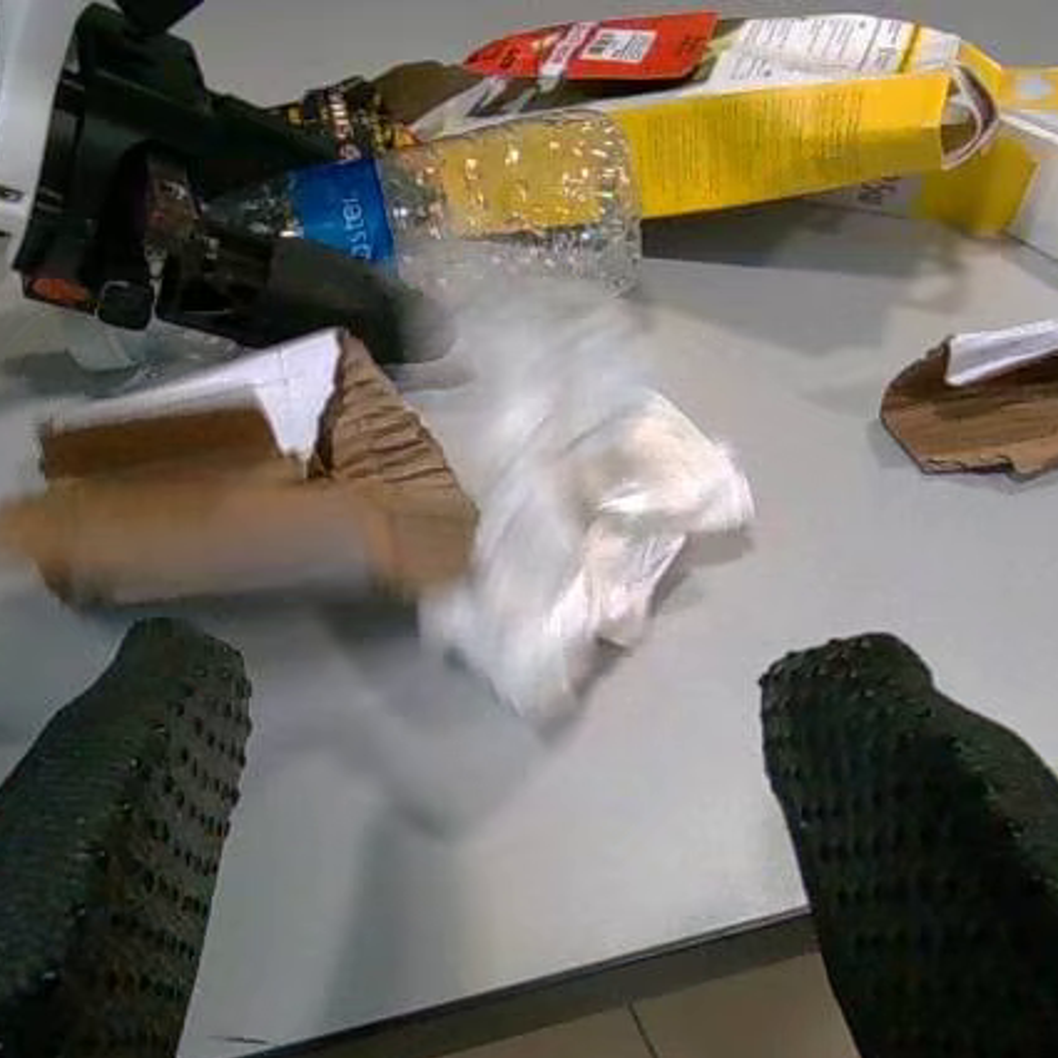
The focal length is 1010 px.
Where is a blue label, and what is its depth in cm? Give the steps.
Position in the image: (339, 210)
Edges: (330, 165), (351, 255)
Apparent size = √((351 - 330)² + (255 - 165)²) = 92 px
True size ≈ 2.2 cm
Distance from the camera = focal length × true size / apparent size = 1010 × 2.2 / 92 = 24.2 cm
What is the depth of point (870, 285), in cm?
31.2
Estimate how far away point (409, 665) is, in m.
0.197
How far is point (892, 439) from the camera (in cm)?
25.1
